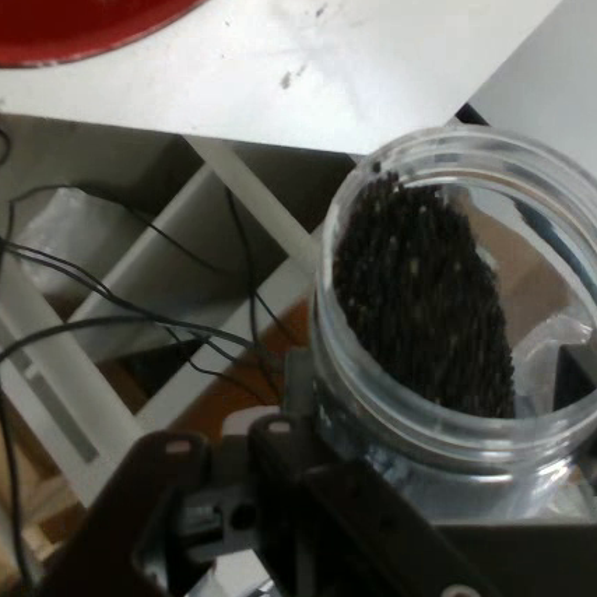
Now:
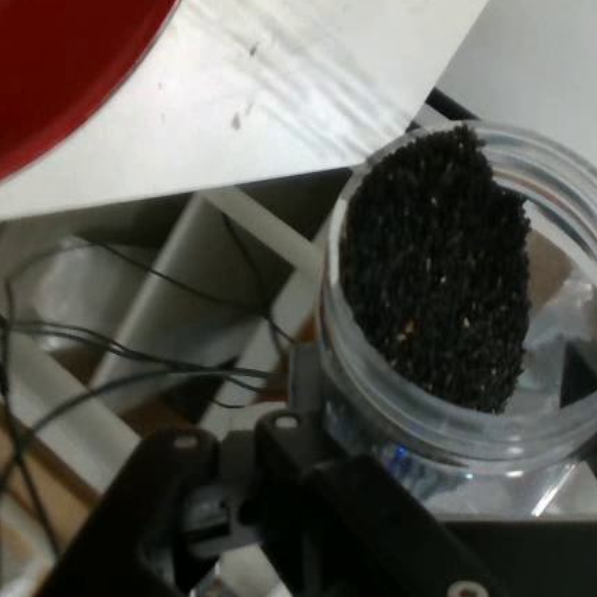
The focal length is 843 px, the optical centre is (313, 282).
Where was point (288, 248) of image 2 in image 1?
[285, 235]
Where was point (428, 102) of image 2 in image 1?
[458, 112]
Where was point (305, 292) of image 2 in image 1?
[296, 280]
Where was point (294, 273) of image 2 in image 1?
[287, 260]
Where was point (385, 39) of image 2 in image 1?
[441, 36]
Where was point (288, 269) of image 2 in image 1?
[282, 256]
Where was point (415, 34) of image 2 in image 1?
[470, 39]
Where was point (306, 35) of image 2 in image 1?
[372, 11]
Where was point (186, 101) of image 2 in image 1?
[247, 45]
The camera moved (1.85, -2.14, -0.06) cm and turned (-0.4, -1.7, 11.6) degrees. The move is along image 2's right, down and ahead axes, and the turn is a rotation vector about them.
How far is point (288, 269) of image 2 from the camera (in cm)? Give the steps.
Same point in image 1: (282, 256)
Lens distortion: small
With the camera's turn undone = (282, 256) rotated by (0.4, 1.7, -11.6) degrees = (302, 254)
Disparity in y = 254 − 269 = -15 px
Pixels from centre = 254 − 282 = -28 px
Depth = (focal length × move down − pixels from centre × move ahead) ÷ disparity = (843 × (-2.14) − (-28) × (-0.06)) ÷ (-15) = (-1804.02 − 1.68) ÷ (-15) = -1805.7 ÷ (-15) = 120.4 cm
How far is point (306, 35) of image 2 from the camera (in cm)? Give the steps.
Same point in image 1: (372, 11)
Lens distortion: small
With the camera's turn undone = (372, 11) rotated by (0.4, 1.7, -11.6) degrees = (341, -5)
Disparity in y = -5 − 35 = -40 px
Pixels from centre = -5 − 282 = -287 px
Depth = (focal length × move down − pixels from centre × move ahead) ÷ disparity = (843 × (-2.14) − (-287) × (-0.06)) ÷ (-40) = (-1804.02 − 17.22) ÷ (-40) = -1821.24 ÷ (-40) = 45.5 cm
